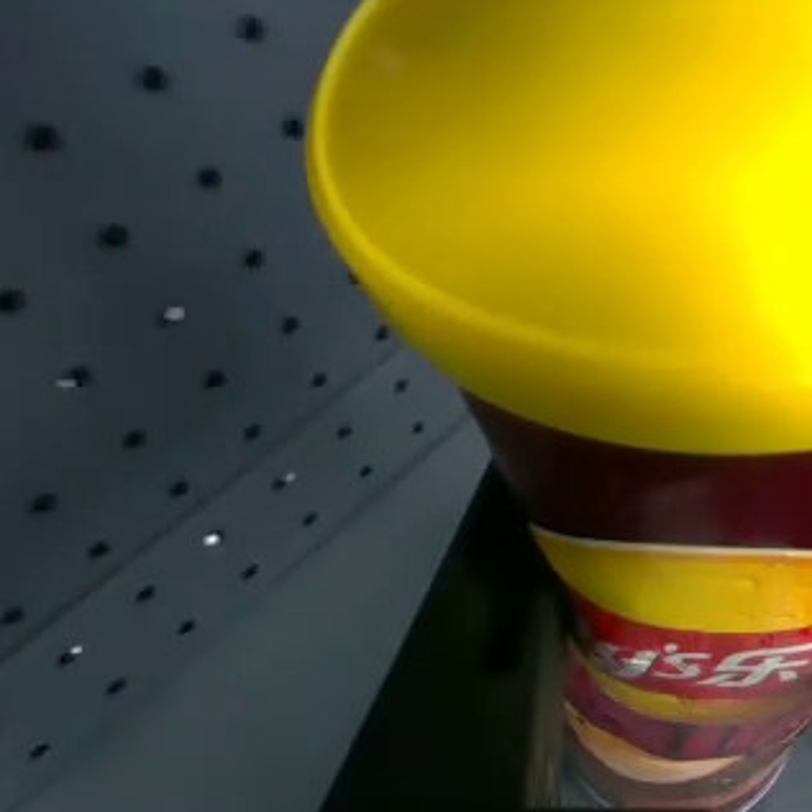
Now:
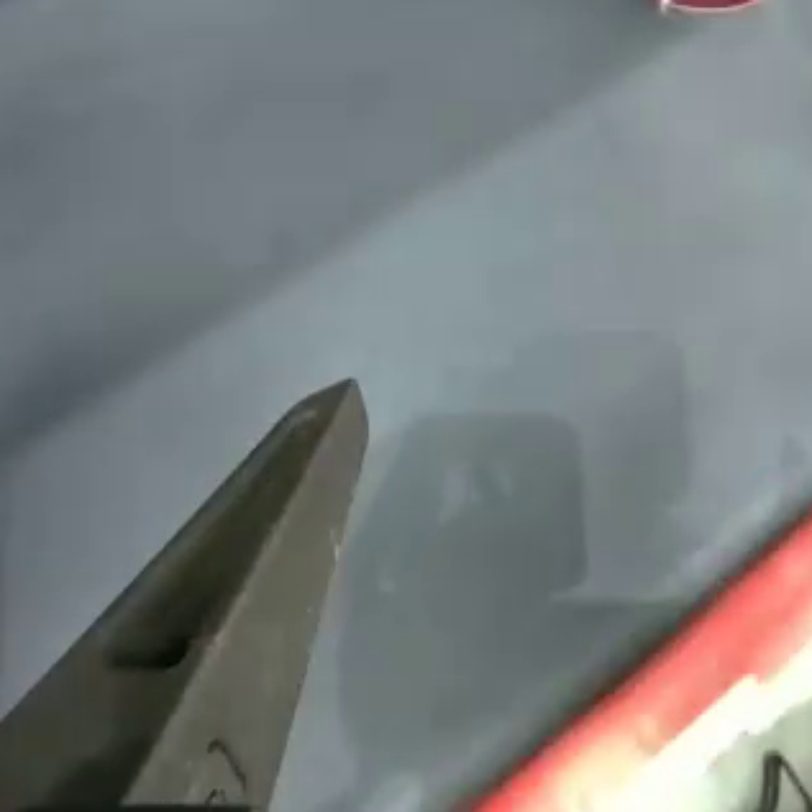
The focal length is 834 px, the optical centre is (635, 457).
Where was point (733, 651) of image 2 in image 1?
out of view
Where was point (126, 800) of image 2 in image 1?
on the gripper
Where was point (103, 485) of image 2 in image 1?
out of view
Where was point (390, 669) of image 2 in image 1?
out of view
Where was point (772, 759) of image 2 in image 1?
out of view
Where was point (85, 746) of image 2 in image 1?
on the gripper
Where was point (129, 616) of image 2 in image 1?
on the gripper
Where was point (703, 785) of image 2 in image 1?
out of view
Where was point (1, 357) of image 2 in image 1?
out of view
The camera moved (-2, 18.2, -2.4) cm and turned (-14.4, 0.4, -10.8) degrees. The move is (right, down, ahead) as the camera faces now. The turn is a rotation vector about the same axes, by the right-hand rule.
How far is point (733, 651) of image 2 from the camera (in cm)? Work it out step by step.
Match in image 1: out of view, so can't triangulate
Estimated depth: about 20.7 cm
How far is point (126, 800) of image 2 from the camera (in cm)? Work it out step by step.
Match in image 1: it moves with the camera, so can't triangulate
Estimated depth: about 6.3 cm
